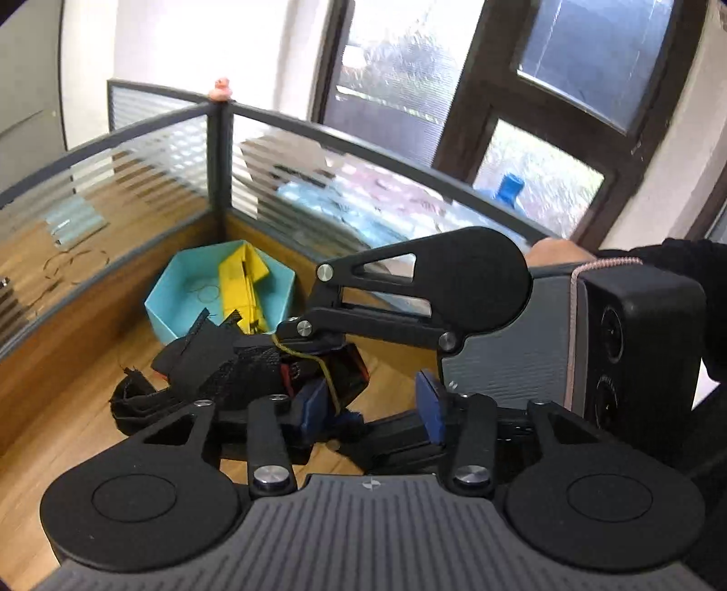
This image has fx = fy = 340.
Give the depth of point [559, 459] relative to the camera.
0.062 m
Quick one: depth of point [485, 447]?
0.072 m
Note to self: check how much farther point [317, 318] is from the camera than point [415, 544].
0.129 m
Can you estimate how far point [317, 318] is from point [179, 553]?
0.140 m
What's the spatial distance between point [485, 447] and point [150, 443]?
0.084 m
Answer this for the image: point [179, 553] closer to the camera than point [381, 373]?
Yep
